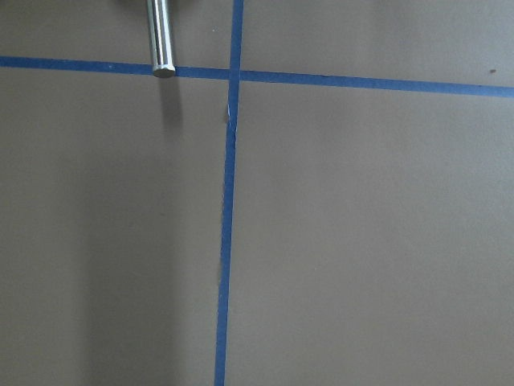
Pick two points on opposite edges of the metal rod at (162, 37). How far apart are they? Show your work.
Actual size ≈ 1.6 cm
Opposite edges: (150, 39), (170, 37)
Size in the image = sqrt((170 - 150)^2 + (39 - 37)^2) = 20 px
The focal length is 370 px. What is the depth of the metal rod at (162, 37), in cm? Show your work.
Distance from the camera = focal length * actual size / size in the image = 370 * 1.6 / 20 = 29.6 cm
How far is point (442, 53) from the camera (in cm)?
37.1
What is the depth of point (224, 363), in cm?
36.4
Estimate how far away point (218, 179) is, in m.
0.361
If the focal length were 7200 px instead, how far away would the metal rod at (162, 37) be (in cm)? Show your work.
Distance from the camera = focal length * actual size / size in the image = 7200 * 1.6 / 20 = 576.0 cm
